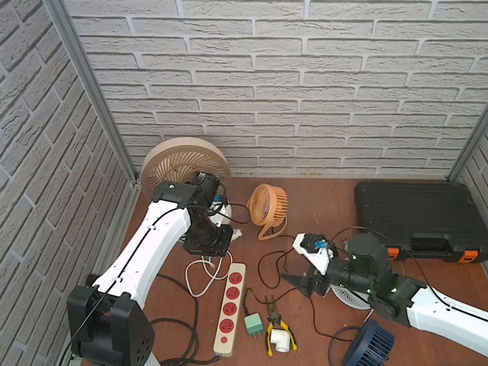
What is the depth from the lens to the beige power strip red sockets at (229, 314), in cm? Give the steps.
Edge pixels: (222, 357), (236, 271)
Physical span ≈ 22.4 cm
Apparent span = √((236 − 222)² + (357 − 271)²) = 87 px
Focal length ≈ 340 px
Distance = focal length × physical span ÷ apparent span = 340 × 22.4 ÷ 87 = 87.5 cm
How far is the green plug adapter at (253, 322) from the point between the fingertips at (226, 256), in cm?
19.5
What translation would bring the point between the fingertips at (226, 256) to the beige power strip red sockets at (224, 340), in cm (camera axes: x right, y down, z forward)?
-0.5, 20.9, 1.3
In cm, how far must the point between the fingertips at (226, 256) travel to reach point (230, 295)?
14.6
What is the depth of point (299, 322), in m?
0.888
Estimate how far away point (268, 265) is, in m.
1.000
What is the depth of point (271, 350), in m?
0.835
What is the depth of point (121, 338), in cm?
43.9
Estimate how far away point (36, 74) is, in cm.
76.3
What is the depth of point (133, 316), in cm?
43.5
